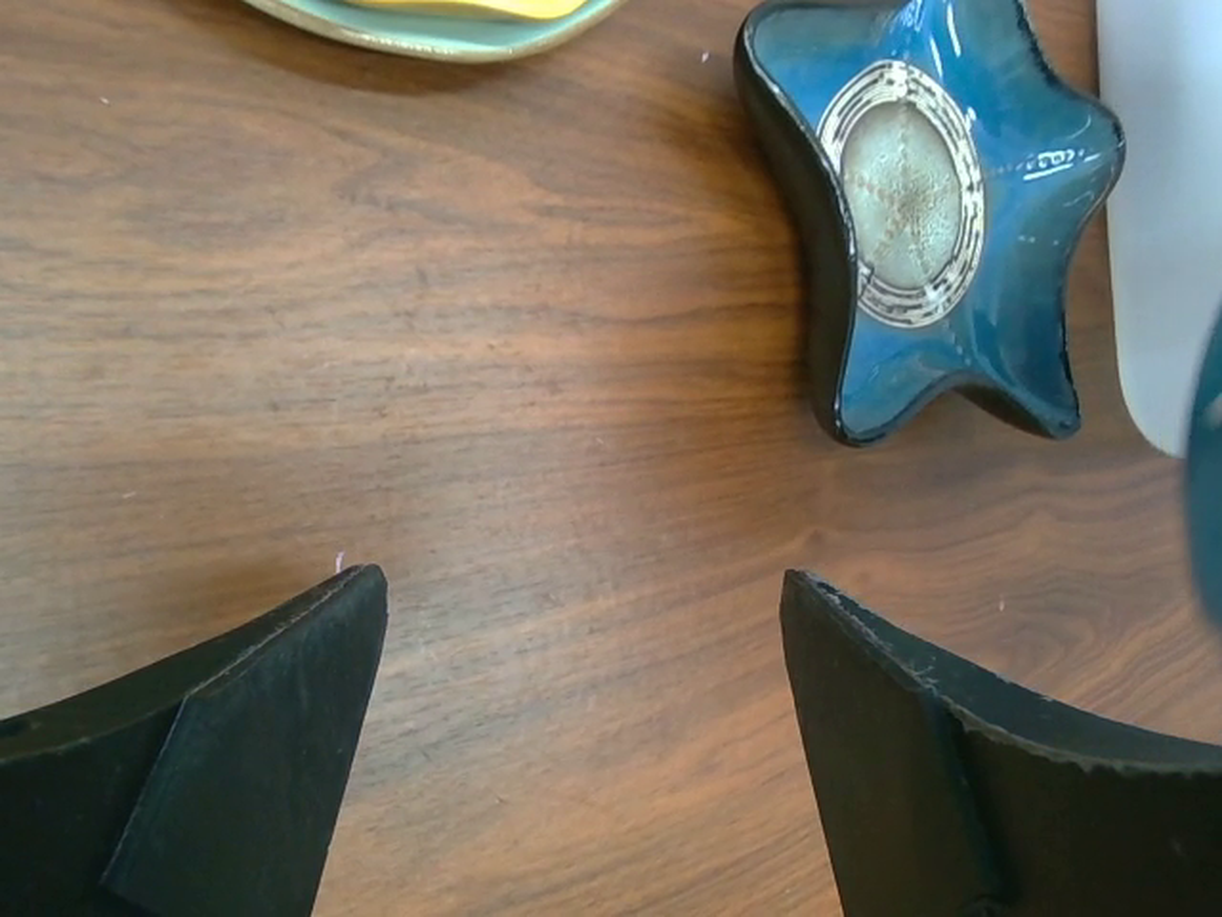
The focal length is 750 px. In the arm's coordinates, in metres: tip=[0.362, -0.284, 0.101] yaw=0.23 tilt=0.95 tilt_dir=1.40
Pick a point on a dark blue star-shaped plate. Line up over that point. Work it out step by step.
Dark blue star-shaped plate: at (944, 170)
Where the gripper would land: (454, 548)
Offset right in the picture: about 0.206 m
Offset up in the picture: about 0.151 m
Picture right, in the arm's axes = (cos(yaw), sin(yaw)) = (cos(0.23), sin(0.23)) = (0.974, 0.228)
Picture up, in the arm's axes = (-sin(yaw), cos(yaw)) = (-0.228, 0.974)
Move = offset right * picture right + offset up * picture up = 0.206 * (0.974, 0.228) + 0.151 * (-0.228, 0.974) = (0.166, 0.194) m
New position = tip + move = (0.362, -0.284) + (0.166, 0.194) = (0.528, -0.090) m
Length of the move = sqrt(0.166^2 + 0.194^2) = 0.255 m
Lined up already (within 0.02 m)? 0.255 >= 0.02, so no
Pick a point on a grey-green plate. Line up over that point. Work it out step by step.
Grey-green plate: at (464, 39)
Where the gripper would land: (454, 548)
Offset right in the picture: about -0.008 m
Offset up in the picture: about 0.136 m
Picture right, in the arm's axes = (cos(yaw), sin(yaw)) = (cos(0.23), sin(0.23)) = (0.974, 0.228)
Picture up, in the arm's axes = (-sin(yaw), cos(yaw)) = (-0.228, 0.974)
Move = offset right * picture right + offset up * picture up = -0.008 * (0.974, 0.228) + 0.136 * (-0.228, 0.974) = (-0.039, 0.131) m
New position = tip + move = (0.362, -0.284) + (-0.039, 0.131) = (0.323, -0.153) m
Length of the move = sqrt((-0.039)^2 + 0.131^2) = 0.137 m
Lined up already (within 0.02 m)? 0.137 >= 0.02, so no
